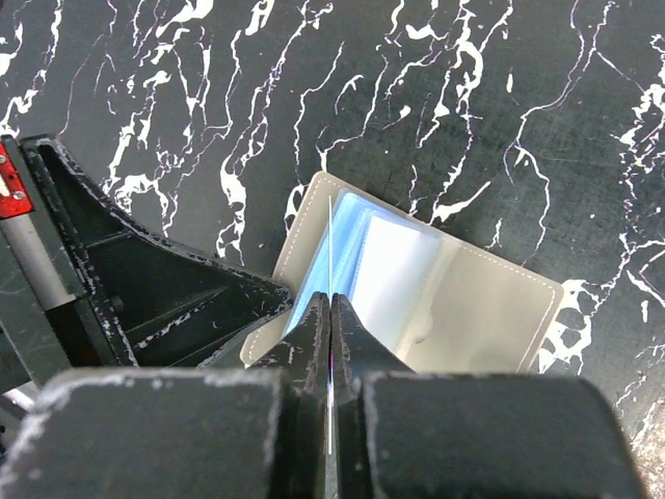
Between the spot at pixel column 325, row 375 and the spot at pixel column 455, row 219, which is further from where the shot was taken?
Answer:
spot at pixel column 455, row 219
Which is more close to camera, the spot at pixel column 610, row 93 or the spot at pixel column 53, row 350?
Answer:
spot at pixel column 53, row 350
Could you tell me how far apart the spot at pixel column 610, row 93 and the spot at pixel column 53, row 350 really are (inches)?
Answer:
10.7
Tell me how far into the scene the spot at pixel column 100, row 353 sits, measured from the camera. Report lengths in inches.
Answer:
5.4
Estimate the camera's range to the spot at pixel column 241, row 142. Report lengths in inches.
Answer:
10.7
